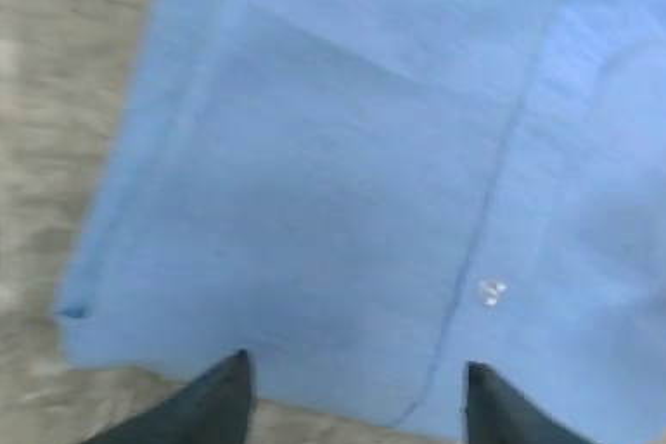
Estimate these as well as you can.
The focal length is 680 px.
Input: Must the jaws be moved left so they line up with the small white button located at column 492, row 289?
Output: no
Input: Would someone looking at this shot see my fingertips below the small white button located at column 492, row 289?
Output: yes
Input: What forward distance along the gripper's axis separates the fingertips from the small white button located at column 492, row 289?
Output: 10 centimeters
